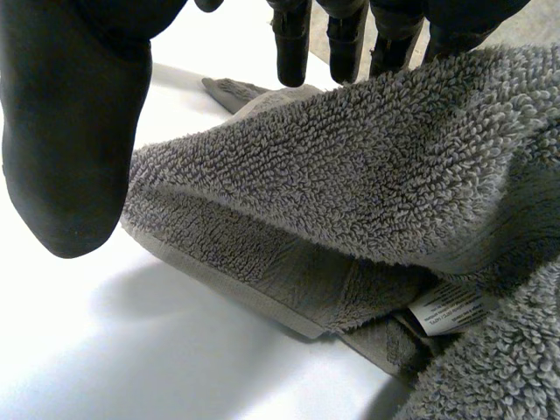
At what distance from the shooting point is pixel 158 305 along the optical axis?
6.76 inches

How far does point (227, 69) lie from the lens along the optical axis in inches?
17.16

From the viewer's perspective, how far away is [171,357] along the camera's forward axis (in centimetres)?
15.8

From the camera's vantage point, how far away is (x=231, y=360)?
16.8 centimetres

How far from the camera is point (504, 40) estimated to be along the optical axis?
592 millimetres

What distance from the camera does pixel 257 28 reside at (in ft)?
2.393

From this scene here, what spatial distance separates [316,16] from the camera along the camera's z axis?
83.1 cm

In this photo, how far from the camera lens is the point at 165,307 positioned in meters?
0.173

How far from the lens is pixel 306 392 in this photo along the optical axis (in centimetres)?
16.9
